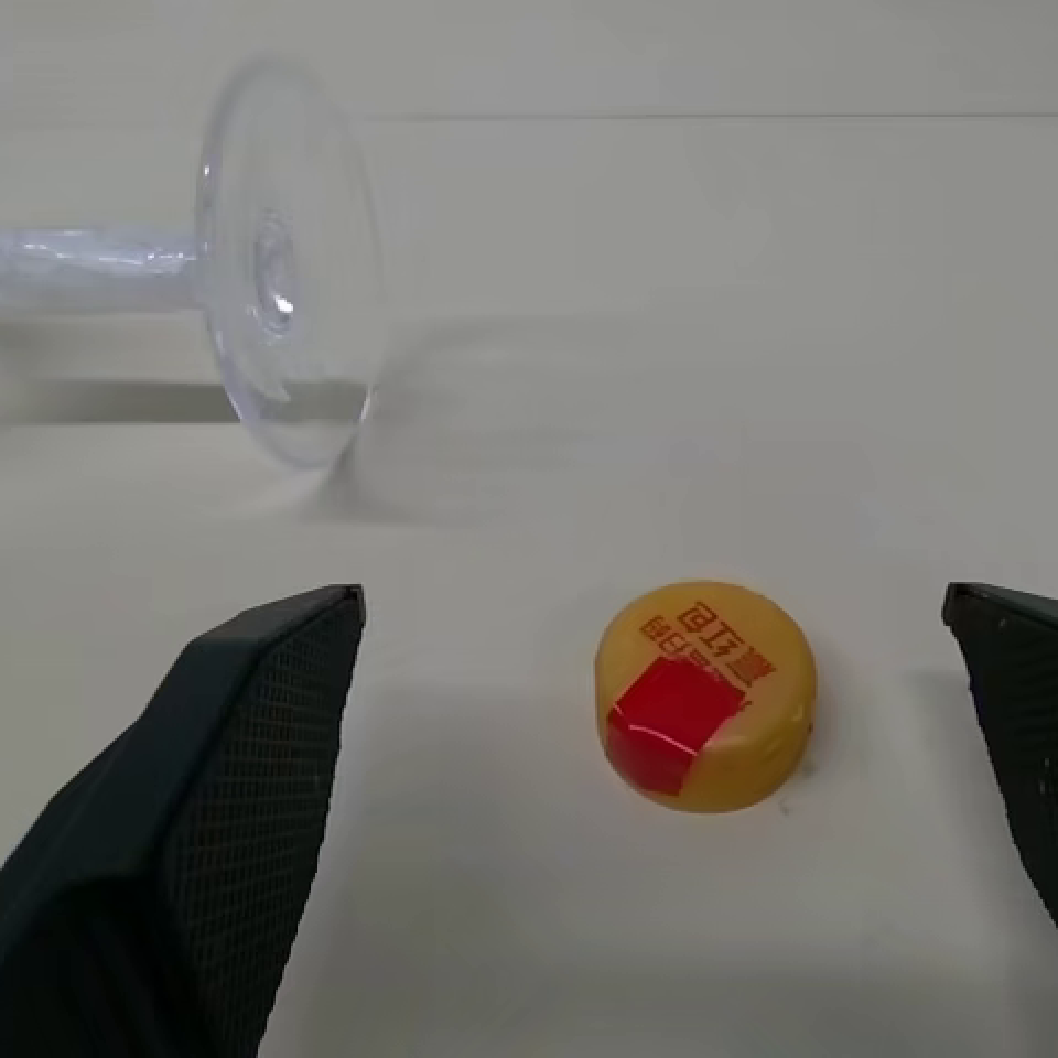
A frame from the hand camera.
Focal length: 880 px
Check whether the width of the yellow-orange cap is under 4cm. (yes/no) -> Yes.
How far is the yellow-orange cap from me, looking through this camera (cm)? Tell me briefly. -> Maybe 10.7cm.
